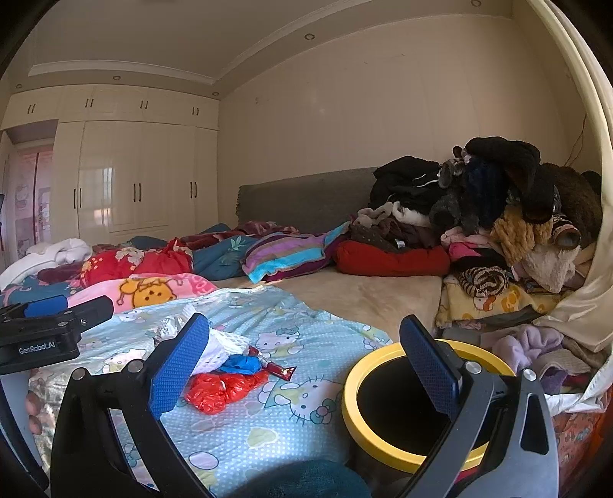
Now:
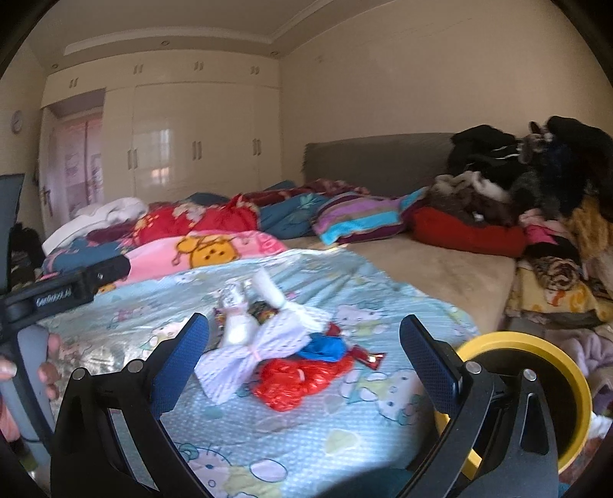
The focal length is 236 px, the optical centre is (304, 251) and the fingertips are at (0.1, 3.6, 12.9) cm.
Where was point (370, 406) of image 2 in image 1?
[284, 408]
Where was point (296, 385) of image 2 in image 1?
[218, 392]
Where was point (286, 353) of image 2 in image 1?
[209, 368]
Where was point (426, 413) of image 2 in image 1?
[339, 413]
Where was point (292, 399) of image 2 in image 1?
[216, 402]
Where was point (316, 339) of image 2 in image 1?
[235, 357]
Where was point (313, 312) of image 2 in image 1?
[234, 338]
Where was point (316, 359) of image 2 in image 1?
[234, 372]
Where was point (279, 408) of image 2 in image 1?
[207, 411]
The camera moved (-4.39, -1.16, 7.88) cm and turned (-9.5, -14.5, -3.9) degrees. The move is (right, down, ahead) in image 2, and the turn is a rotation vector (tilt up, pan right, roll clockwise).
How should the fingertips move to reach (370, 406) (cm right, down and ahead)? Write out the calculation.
In image 1: (284, 408)
Lens distortion: significant, but it mostly cancels in the depth
With the camera's turn undone = (284, 408) rotated by (9.5, 14.5, 3.9) degrees = (335, 358)
Shift in y = 358 - 406 = -48 px
Pixels from centre = 358 - 251 = 107 px
Depth = (focal length * move down - pixels from centre * move ahead) / shift = (236 * (-1.16) - 107 * 7.88) / (-48) = (-273.76 - 843.16) / (-48) = -1116.92 / (-48) = 23.3 cm
Right of the camera: about 8.0 cm
Down from the camera: about 18.8 cm
Offset = (right, down, depth) - fingertips = (8.0, 18.8, 23.3) - (0.1, 3.6, 12.9) = (7.9, 15.2, 10.4) cm
Between the fingers? no
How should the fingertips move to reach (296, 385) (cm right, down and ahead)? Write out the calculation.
In image 1: (218, 392)
Lens distortion: too large to triangulate
Depth: about 22.1 cm
Right of the camera: about -0.9 cm
Down from the camera: about 14.3 cm
Offset = (right, down, depth) - fingertips = (-0.9, 14.3, 22.1) - (0.1, 3.6, 12.9) = (-1.0, 10.7, 9.2) cm
Between the fingers? no
